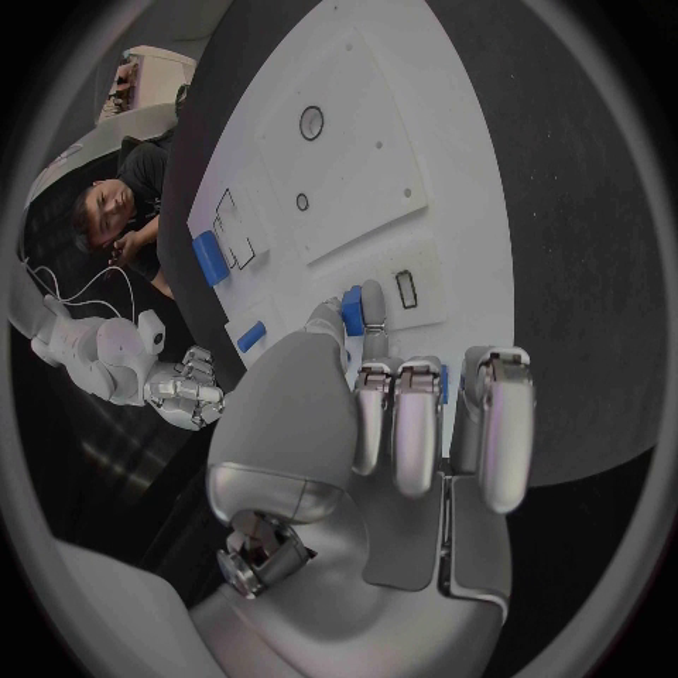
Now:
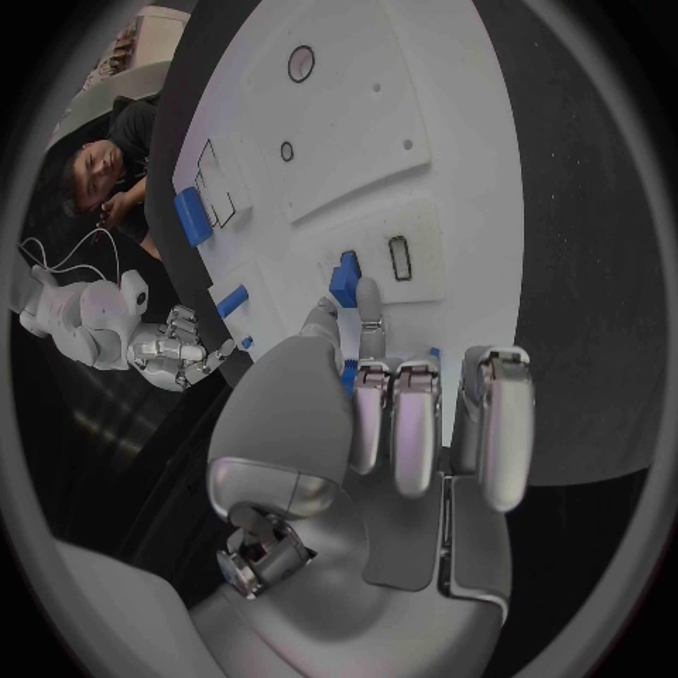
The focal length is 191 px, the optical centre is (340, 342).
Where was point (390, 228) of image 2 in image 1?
[396, 264]
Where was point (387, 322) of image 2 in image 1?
[398, 347]
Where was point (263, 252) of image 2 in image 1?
[280, 291]
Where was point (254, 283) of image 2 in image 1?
[272, 319]
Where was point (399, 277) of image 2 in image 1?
[406, 305]
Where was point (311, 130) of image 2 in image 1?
[324, 183]
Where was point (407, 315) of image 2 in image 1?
[415, 338]
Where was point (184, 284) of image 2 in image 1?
[198, 322]
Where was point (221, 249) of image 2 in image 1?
[238, 288]
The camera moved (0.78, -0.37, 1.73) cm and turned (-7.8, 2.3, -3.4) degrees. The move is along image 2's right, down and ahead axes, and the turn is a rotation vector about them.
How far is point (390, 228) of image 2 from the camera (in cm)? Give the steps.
Match in image 1: (396, 264)
Lens distortion: too large to triangulate
Estimated depth ≈ 10.7 cm
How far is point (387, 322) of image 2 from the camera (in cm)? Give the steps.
Match in image 1: (398, 347)
Lens distortion: small
Without the rotation = (398, 347) rotated by (7.8, -2.3, 3.4) degrees = (390, 324)
Disparity in x = 390 - 387 = 3 px, too small to triangulate
Estimated depth ≈ 15.3 cm
